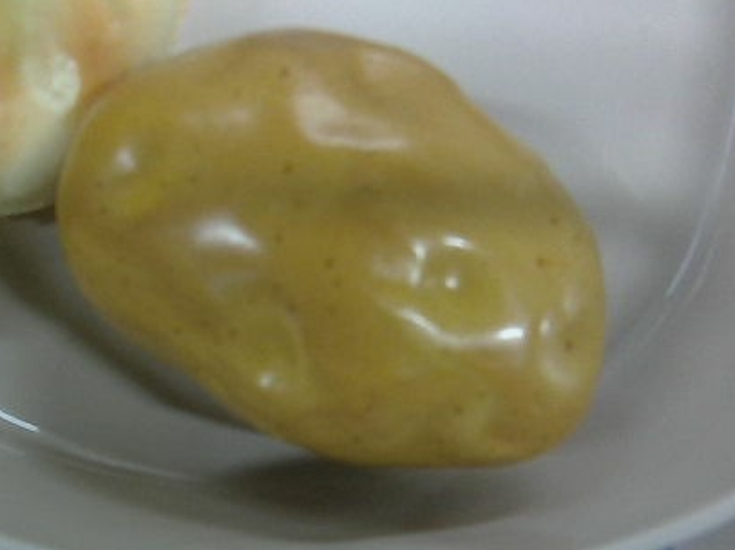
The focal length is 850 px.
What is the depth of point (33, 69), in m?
0.144
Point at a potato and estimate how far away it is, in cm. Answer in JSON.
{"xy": [294, 212], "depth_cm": 13.1}
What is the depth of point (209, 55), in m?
0.139
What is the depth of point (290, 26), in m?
0.176
